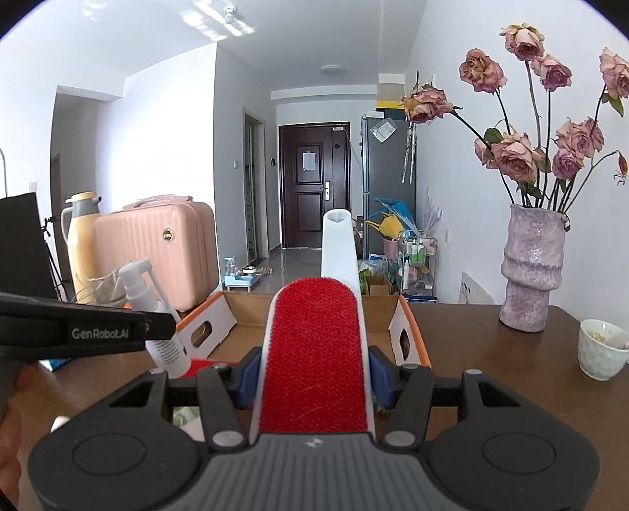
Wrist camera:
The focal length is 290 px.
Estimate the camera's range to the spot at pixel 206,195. 9 feet
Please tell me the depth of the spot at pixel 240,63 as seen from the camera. 9 feet
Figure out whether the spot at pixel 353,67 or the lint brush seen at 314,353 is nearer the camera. the lint brush seen at 314,353
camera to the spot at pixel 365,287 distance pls 8 feet
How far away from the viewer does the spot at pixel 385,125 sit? 9 feet
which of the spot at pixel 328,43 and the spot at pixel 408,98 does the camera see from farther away the spot at pixel 328,43
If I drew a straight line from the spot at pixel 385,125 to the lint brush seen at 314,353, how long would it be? 10 feet
